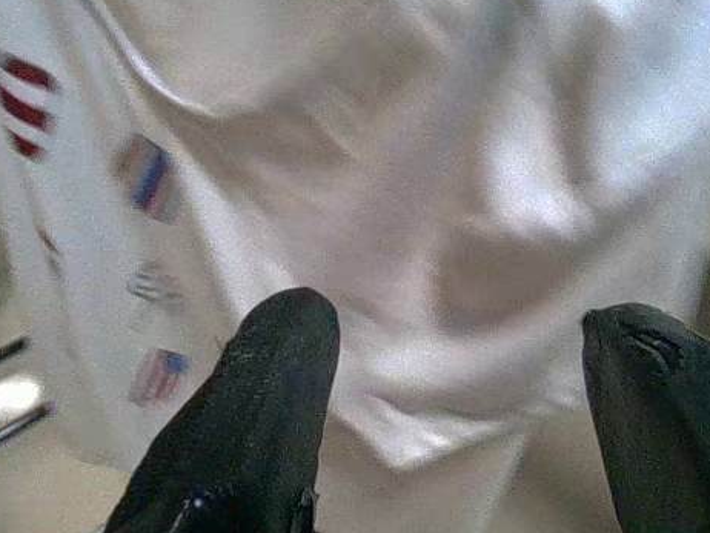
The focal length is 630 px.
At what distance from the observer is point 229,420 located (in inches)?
2.65

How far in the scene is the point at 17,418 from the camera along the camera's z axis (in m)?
0.911

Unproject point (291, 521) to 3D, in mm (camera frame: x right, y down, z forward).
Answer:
(-7, 27, 67)

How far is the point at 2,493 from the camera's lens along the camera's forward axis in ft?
2.843

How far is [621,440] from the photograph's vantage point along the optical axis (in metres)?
0.080

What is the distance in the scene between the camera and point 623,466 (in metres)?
0.079

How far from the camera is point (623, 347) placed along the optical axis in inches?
3.16

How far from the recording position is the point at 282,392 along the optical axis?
2.89 inches

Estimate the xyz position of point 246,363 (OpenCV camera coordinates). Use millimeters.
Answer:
(-13, 12, 79)

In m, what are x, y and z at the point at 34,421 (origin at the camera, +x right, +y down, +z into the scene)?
(-0.439, 0.214, 0.901)

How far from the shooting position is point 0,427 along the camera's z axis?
907mm

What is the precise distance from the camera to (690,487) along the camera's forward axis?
0.204 ft
